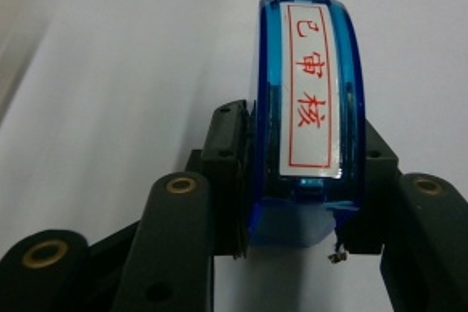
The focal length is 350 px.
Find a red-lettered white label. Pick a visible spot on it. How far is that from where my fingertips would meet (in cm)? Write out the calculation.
Where the fingertips would meet: at (280, 142), depth ≈ 11.4 cm
Red-lettered white label: at (311, 140), depth ≈ 7.0 cm
Forward = object depth - fingertip depth = 7.0 - 11.4 = -4.4 cm
Right of the fingertips ≈ 0.2 cm
Down from the fingertips ≈ -0.3 cm
Distance = √(forward² + right² + down²) = √((-4.4)² + 0.2² + (-0.3)²) = 4.4 cm
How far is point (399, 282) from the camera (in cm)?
6.9
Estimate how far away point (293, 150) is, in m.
0.069
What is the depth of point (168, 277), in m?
0.050
